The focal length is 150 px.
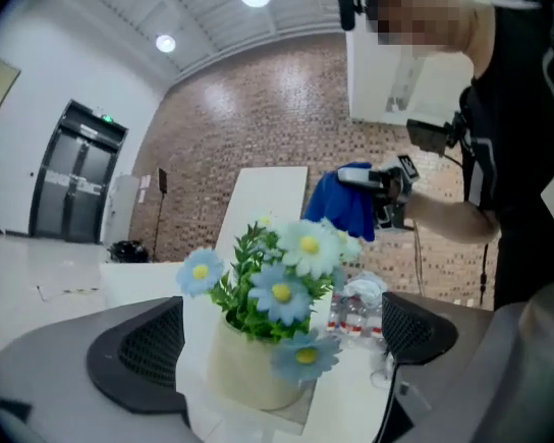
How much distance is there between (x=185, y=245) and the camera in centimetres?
220.6

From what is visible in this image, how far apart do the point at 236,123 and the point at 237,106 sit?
1.459ft

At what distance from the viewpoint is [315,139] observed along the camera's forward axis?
1.795 meters

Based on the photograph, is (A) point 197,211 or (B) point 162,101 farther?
(B) point 162,101

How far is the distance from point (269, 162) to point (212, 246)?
4.508 ft

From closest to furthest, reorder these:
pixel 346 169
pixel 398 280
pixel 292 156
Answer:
pixel 346 169 < pixel 398 280 < pixel 292 156

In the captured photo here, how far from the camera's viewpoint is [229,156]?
2191mm

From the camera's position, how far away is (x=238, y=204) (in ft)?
6.088

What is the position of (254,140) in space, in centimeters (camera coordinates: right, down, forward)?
(-34.2, -118.8, 209.6)

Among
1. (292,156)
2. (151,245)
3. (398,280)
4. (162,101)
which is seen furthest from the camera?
(162,101)

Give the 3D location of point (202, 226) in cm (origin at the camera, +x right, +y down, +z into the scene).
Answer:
(-109.6, 7.3, 215.0)

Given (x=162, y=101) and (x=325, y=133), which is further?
(x=162, y=101)

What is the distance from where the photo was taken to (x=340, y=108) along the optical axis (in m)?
1.741

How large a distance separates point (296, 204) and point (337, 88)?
1971mm

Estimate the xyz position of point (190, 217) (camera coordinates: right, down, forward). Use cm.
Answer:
(-134.5, -6.5, 225.6)

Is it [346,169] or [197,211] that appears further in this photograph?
[197,211]

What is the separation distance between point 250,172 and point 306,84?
178.0cm

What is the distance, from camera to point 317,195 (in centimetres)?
25.1

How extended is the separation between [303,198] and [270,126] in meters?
1.258

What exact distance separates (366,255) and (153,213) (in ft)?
12.081

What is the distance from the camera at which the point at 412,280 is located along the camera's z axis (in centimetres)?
129.4

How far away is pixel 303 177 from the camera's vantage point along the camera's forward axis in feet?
5.578

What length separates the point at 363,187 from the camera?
0.769 ft
